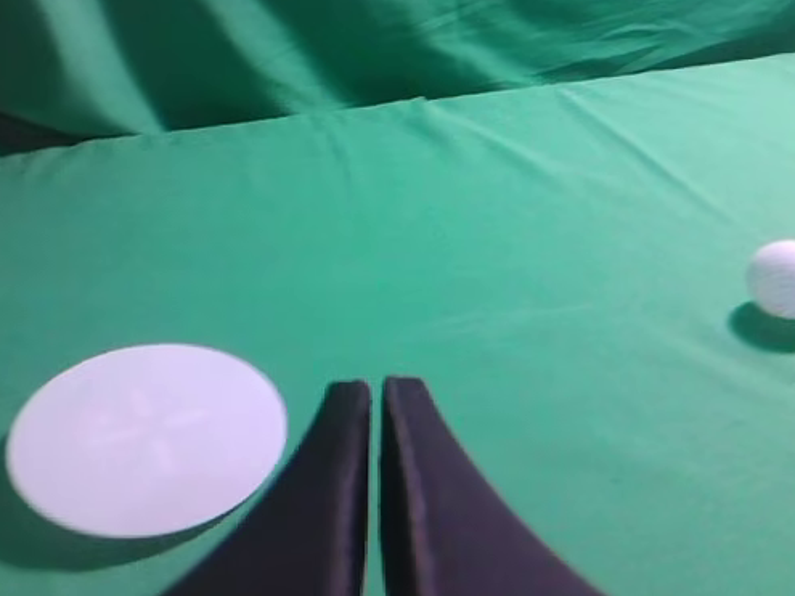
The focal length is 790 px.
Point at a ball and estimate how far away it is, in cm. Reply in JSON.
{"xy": [790, 277], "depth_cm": 39.5}
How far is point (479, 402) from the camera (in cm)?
37.1
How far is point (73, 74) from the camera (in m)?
0.66
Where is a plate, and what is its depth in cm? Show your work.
Position in the image: (148, 436)
Edges: (7, 440), (285, 440)
Size in pixels = 285 - 7 = 278 px
True size ~ 11.9 cm
Depth = focal length * true size / size in pixels = 790 * 11.9 / 278 = 33.8 cm
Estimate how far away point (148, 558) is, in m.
0.30
